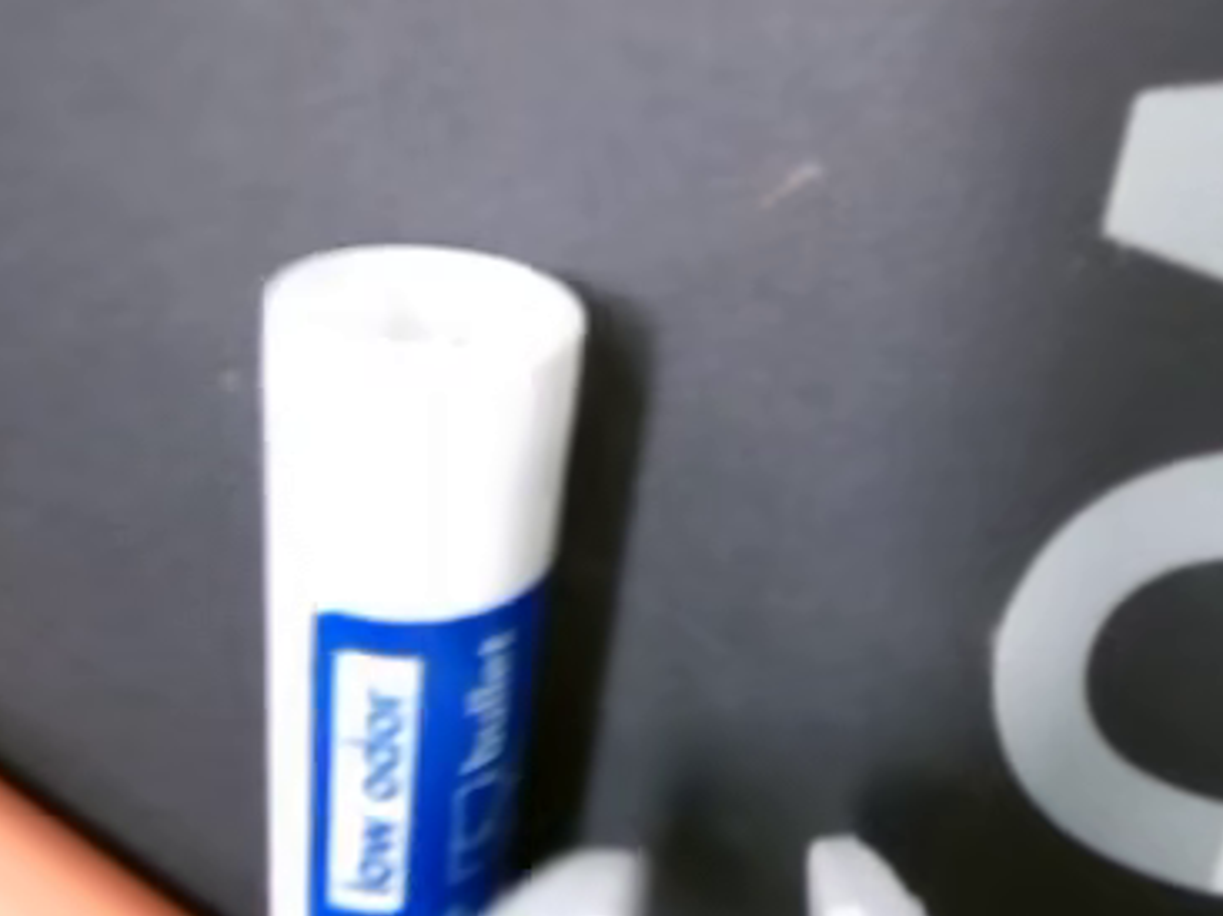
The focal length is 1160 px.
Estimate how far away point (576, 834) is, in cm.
9.7
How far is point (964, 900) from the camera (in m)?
0.092
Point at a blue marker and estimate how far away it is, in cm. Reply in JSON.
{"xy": [422, 369], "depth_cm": 6.8}
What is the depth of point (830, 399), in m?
0.078
